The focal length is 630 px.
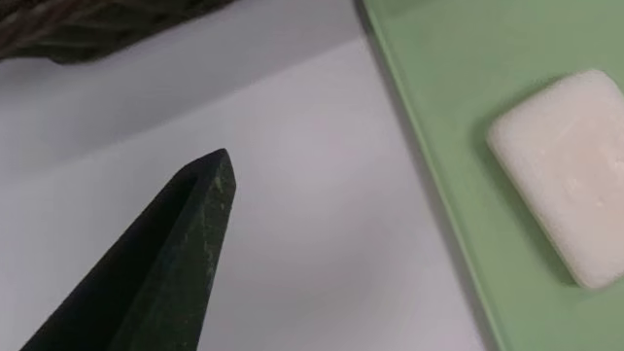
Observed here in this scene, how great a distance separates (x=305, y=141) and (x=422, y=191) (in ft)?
0.22

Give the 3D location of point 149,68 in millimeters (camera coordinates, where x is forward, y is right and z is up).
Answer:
(363, -86, 58)

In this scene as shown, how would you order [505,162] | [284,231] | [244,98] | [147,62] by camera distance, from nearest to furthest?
[505,162], [284,231], [244,98], [147,62]

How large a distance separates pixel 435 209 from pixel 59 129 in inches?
8.43

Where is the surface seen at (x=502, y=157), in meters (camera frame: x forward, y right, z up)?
(0.266, 0.084, 0.008)

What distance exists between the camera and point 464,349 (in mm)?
280

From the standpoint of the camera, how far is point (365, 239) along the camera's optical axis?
30.5cm

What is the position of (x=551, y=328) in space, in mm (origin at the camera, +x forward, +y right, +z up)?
(268, 108, -69)

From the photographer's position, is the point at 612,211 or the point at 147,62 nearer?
the point at 612,211

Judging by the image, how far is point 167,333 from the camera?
0.305ft

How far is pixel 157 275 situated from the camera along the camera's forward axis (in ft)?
0.30

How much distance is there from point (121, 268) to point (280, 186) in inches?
9.09

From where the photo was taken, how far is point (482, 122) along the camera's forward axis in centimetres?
29.6

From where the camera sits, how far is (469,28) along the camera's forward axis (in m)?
0.31

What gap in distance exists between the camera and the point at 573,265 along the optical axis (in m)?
0.25

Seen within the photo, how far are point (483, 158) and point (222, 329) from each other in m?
0.15

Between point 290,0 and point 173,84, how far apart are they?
77 mm

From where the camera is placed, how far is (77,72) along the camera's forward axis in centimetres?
37.7

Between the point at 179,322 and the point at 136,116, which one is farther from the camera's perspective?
the point at 136,116

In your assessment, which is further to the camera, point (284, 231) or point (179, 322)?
point (284, 231)

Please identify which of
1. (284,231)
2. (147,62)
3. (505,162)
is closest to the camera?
(505,162)

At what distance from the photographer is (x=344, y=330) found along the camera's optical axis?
300 mm

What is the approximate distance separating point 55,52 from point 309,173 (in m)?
0.14
